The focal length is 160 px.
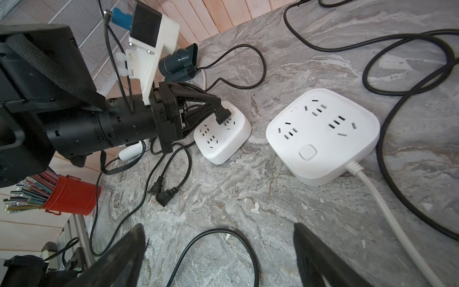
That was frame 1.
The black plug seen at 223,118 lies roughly 20 centimetres from the fingertips.
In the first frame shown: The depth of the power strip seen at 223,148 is 26 centimetres.
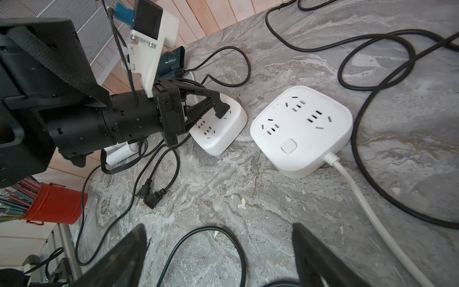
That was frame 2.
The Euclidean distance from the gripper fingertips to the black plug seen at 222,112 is 20 centimetres.
